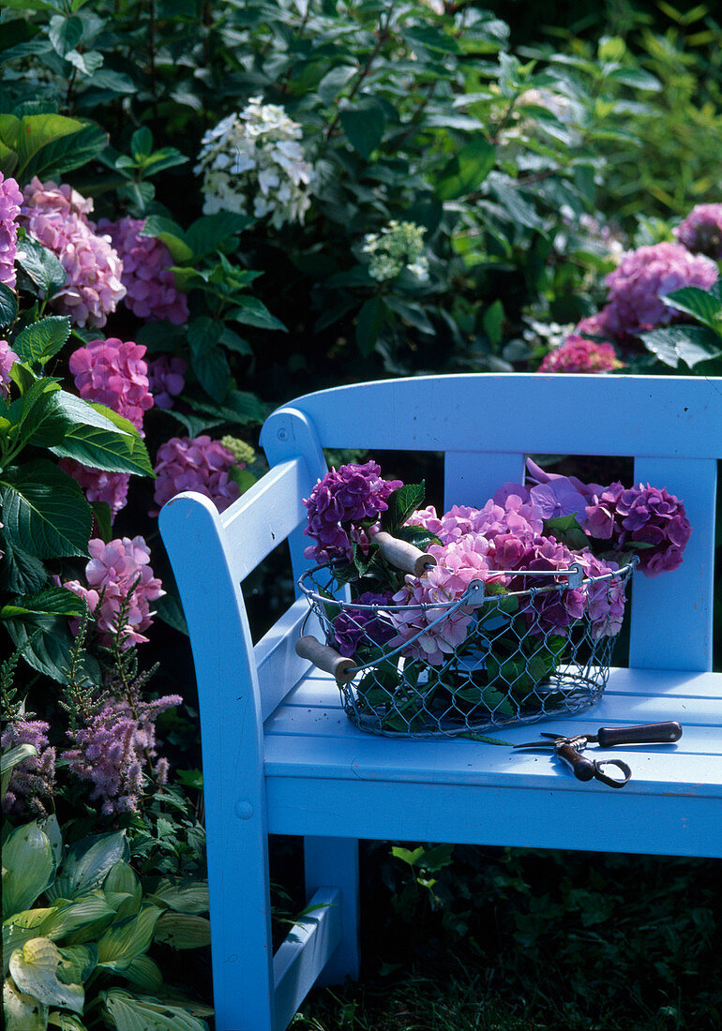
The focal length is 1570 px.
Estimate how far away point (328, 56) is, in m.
2.589
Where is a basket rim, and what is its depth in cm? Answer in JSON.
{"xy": [455, 602], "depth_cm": 177.9}
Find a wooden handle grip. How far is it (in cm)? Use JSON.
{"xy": [640, 734], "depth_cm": 183.0}
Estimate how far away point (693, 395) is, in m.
2.044
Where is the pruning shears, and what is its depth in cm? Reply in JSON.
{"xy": [605, 740], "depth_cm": 182.1}
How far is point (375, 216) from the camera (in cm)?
274.8
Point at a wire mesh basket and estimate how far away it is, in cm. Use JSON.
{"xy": [473, 652], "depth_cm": 188.8}
